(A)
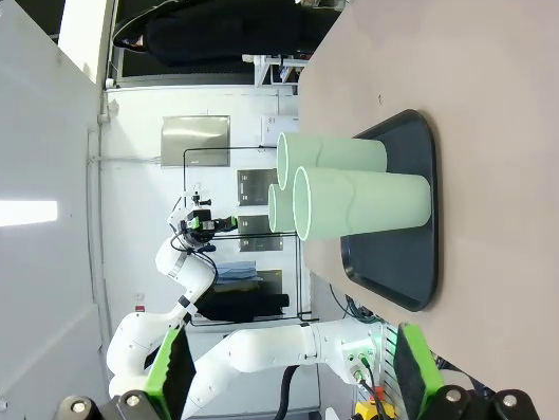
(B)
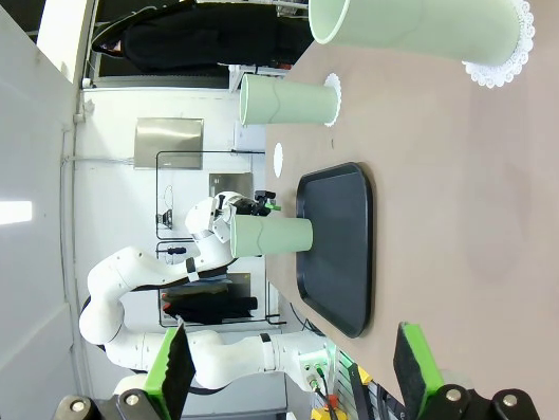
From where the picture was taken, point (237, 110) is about 4519 millimetres away.
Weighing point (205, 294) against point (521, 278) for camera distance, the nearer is point (521, 278).
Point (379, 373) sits 484 millimetres from the camera.
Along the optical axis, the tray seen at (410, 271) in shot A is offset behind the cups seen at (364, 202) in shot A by 71 millimetres.
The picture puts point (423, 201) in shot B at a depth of 402 millimetres.
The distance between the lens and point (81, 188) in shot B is 4069 millimetres.
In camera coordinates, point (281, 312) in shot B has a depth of 4321 millimetres.
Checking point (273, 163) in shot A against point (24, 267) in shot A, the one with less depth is point (24, 267) in shot A.
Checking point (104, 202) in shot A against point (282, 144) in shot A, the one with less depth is point (282, 144) in shot A.
